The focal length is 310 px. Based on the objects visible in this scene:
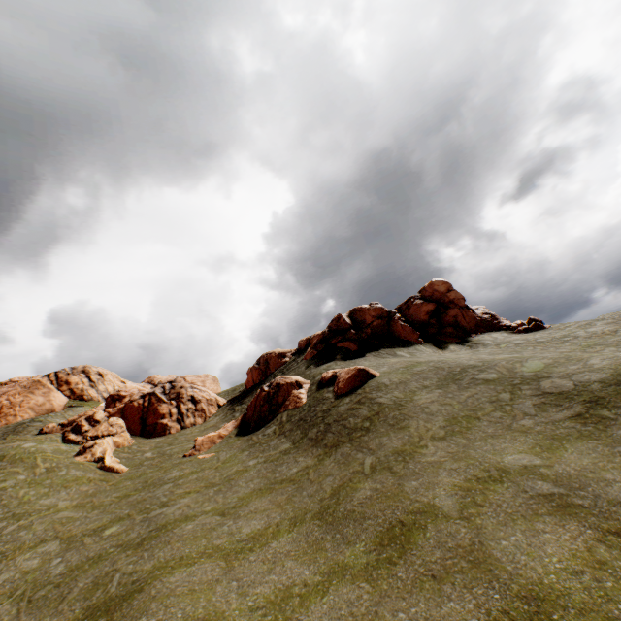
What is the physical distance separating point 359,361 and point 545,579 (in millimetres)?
19504

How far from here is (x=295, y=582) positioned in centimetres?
769

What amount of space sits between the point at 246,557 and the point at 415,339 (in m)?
24.3

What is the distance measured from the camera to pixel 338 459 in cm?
1360

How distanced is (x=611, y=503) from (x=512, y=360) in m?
11.3

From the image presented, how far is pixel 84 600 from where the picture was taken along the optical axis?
910 cm

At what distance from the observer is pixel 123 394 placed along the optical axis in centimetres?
3512

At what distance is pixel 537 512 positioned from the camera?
8.01m

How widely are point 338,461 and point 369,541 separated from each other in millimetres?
4982

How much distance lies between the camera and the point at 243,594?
762cm

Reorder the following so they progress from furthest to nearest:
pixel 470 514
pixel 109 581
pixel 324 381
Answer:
pixel 324 381
pixel 109 581
pixel 470 514

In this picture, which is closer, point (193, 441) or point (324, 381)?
point (324, 381)

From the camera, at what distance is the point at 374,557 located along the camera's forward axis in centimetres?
786

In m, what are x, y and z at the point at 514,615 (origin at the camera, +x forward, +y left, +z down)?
(5.71, -3.75, 5.61)

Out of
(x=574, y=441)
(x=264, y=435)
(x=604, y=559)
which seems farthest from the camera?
(x=264, y=435)

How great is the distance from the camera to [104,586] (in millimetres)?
9391

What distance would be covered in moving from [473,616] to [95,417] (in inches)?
1181

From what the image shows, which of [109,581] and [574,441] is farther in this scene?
[574,441]

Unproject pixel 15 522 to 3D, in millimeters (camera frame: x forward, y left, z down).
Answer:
(14781, 14065, 10093)

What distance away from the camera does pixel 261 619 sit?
6770mm

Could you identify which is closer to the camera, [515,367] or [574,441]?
[574,441]

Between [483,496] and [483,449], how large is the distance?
9.22 feet

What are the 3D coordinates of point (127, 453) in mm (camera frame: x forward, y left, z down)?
(24828, 14625, 11444)
